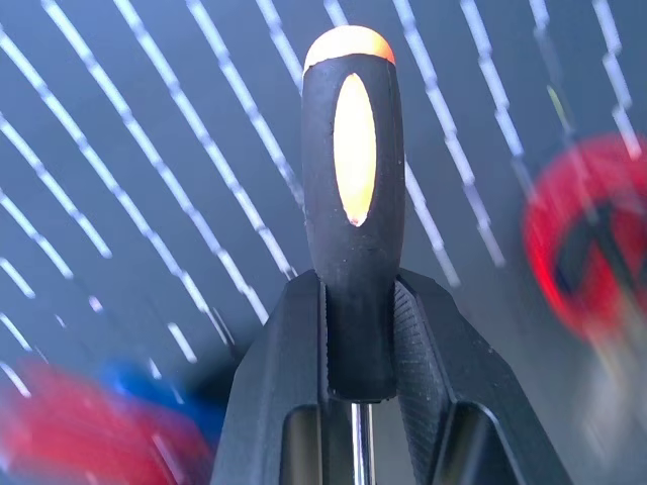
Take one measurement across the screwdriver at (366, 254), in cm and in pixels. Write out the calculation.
Actual span ≈ 1.9 cm
Edges: (311, 257), (400, 253)
Span in the image = √((400 − 311)² + (257 − 253)²) = 89 px
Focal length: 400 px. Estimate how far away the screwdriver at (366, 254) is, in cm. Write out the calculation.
Distance = focal length × actual span / span in the image = 400 × 1.9 / 89 = 8.5 cm
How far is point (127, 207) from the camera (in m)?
0.158
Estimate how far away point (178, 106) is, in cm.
14.5
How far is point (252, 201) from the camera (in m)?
0.157
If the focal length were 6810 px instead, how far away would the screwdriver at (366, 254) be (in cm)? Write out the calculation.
Distance = focal length × actual span / span in the image = 6810 × 1.9 / 89 = 145.4 cm
